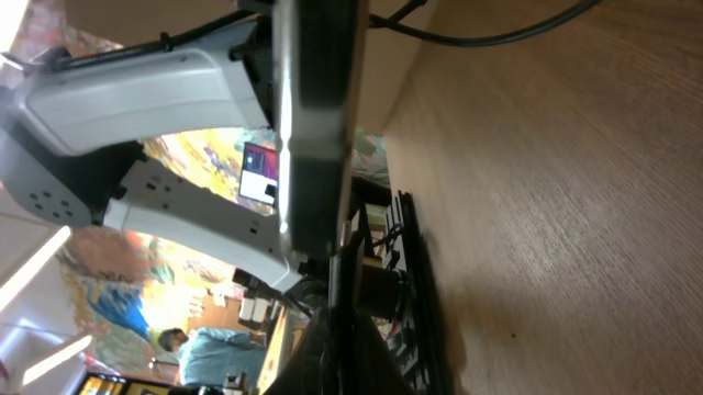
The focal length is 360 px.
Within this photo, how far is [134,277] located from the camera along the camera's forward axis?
2797 millimetres

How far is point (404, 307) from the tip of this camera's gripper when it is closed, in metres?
0.35

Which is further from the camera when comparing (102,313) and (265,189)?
(102,313)

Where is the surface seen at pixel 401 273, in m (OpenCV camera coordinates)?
(0.070, 0.102, 0.471)

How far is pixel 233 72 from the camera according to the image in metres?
0.22

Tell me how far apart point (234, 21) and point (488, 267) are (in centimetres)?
29.8

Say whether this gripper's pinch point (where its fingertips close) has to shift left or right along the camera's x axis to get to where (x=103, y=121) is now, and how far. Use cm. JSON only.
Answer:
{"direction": "left", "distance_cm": 17.7}

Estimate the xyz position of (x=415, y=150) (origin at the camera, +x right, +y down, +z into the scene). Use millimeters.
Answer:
(117, -80, 620)

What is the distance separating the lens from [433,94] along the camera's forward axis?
23.89 inches

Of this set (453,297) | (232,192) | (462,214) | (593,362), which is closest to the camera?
(593,362)

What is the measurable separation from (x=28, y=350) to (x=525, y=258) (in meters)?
4.11

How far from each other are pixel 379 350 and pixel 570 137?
0.926ft

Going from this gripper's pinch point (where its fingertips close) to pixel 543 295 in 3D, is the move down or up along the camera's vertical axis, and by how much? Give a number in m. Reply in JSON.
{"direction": "down", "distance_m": 0.040}

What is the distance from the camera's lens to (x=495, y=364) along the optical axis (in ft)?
0.97

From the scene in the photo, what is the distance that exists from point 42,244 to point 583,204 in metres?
3.13

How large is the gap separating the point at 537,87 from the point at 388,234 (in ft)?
0.93

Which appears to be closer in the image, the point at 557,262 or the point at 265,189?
the point at 557,262

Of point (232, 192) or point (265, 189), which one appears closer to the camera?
point (265, 189)

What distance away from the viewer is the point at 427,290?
43.9cm

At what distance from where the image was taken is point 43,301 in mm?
2879

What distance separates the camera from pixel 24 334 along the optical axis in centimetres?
300.1

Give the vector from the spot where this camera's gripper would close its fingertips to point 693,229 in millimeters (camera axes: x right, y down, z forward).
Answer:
(178, -18, 88)

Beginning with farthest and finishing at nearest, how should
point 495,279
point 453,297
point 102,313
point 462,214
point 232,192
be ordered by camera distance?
1. point 102,313
2. point 232,192
3. point 462,214
4. point 453,297
5. point 495,279

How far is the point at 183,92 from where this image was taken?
0.23 m

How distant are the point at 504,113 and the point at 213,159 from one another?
2.12 m

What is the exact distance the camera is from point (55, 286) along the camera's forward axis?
2829mm

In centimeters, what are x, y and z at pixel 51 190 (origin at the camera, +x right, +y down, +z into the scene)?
(-24.2, -0.5, 28.7)
